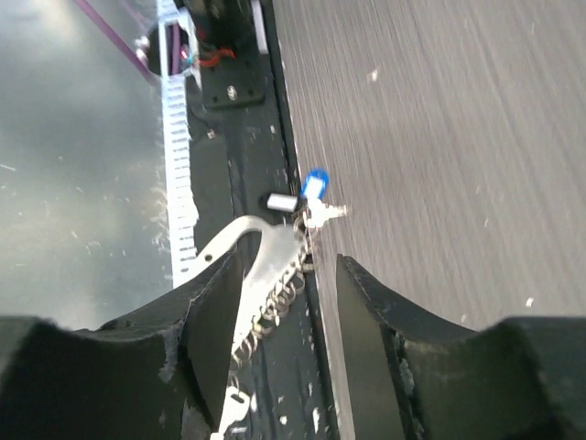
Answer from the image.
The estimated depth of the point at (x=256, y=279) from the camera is 345 millimetres.
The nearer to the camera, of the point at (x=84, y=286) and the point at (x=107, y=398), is the point at (x=107, y=398).
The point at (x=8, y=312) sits 354 millimetres from the camera.
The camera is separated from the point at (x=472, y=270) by 335 millimetres.
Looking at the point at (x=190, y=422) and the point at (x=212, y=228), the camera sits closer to the point at (x=190, y=422).
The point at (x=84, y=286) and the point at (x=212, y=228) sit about 140 millimetres from each other.
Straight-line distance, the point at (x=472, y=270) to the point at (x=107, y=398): 345 millimetres.
